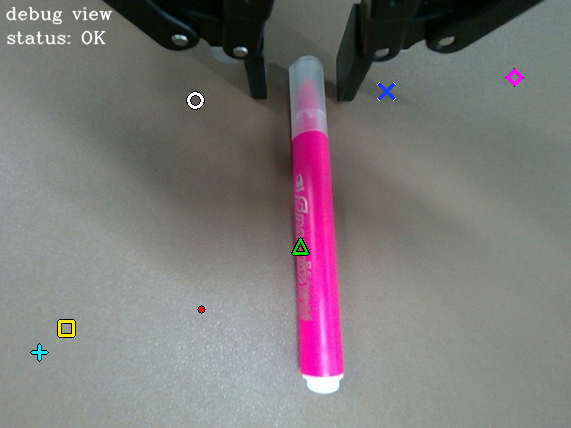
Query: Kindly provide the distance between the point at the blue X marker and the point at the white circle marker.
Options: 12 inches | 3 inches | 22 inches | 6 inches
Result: 3 inches
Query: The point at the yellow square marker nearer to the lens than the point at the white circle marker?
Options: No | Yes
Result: Yes
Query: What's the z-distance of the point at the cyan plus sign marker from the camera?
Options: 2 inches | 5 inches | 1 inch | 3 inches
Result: 5 inches
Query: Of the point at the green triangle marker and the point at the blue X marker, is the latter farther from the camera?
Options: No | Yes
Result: Yes
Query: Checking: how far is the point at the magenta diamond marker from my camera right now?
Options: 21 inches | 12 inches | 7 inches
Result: 7 inches
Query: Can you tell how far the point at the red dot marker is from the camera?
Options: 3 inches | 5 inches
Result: 5 inches
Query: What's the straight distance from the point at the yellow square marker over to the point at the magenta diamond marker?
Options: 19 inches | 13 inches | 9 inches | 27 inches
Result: 9 inches
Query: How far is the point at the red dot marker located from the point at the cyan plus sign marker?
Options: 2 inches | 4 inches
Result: 2 inches
